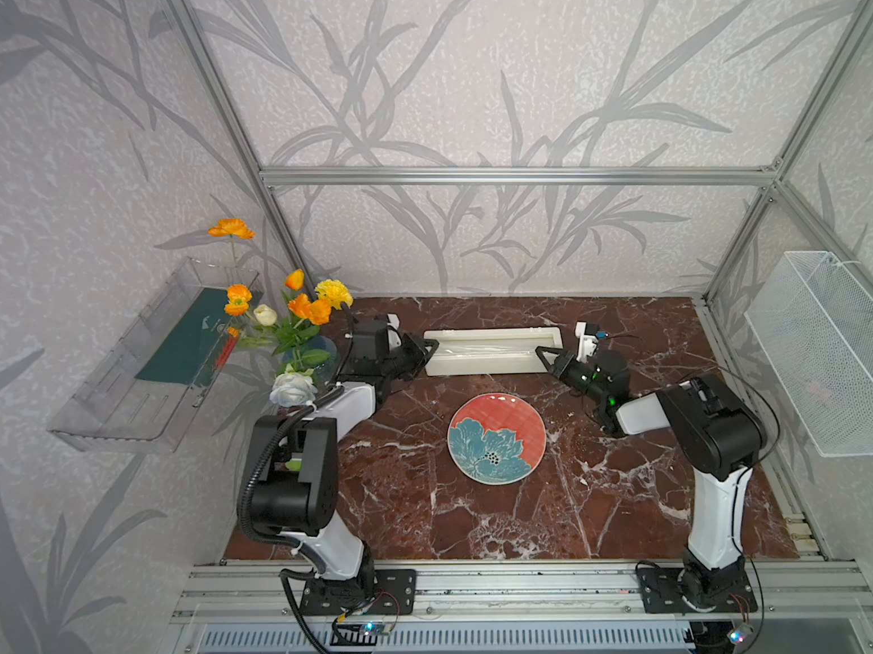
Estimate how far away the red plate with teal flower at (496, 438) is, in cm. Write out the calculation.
Actual span ≈ 20.8 cm
Opposite edges: (475, 398), (517, 479)
Span in the image = √((517 - 475)² + (479 - 398)²) = 91 px
Focal length ≈ 420 px
Depth = focal length · actual span / span in the image = 420 · 20.8 / 91 = 96.0 cm
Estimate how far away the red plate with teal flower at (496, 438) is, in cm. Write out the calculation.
Actual span ≈ 21.7 cm
Opposite edges: (453, 461), (539, 416)
Span in the image = √((539 - 453)² + (461 - 416)²) = 97 px
Depth = focal length · actual span / span in the image = 420 · 21.7 / 97 = 94.0 cm
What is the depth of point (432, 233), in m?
1.109
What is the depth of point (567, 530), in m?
0.823
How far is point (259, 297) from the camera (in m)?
0.793
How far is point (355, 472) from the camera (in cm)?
89.9
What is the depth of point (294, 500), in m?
0.466
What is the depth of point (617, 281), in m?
1.243
